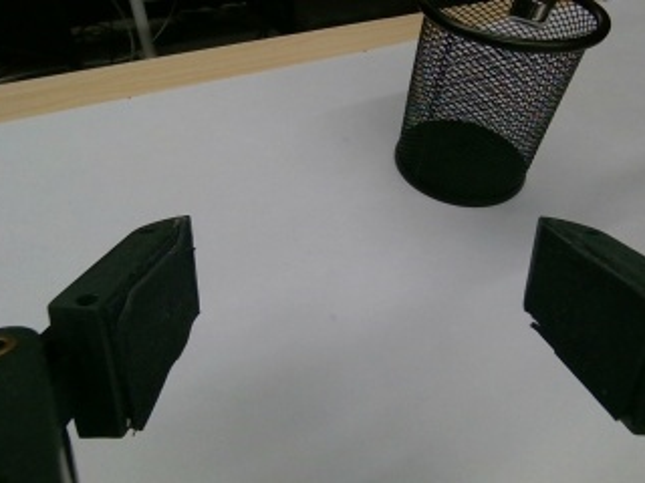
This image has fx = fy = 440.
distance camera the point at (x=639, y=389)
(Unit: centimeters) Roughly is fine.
Approximately 7cm.
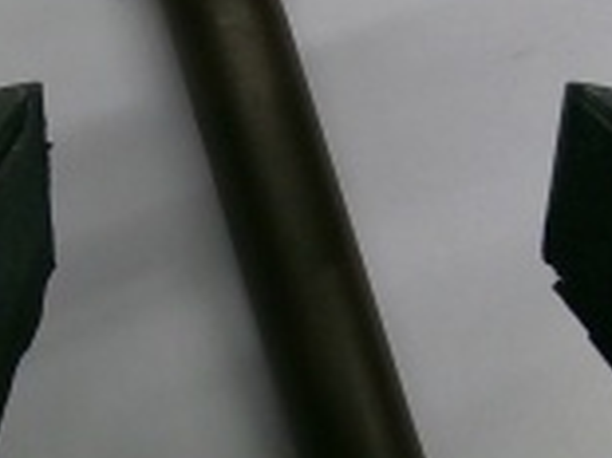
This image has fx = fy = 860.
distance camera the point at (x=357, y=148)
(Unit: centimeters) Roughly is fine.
Approximately 15cm.
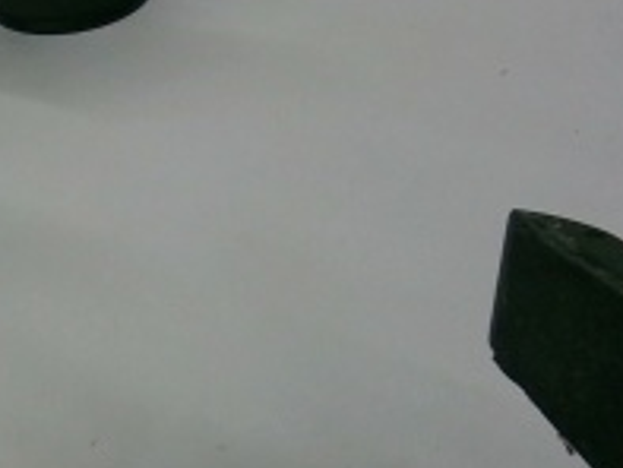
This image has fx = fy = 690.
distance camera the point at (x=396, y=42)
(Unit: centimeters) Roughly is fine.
Approximately 30cm.
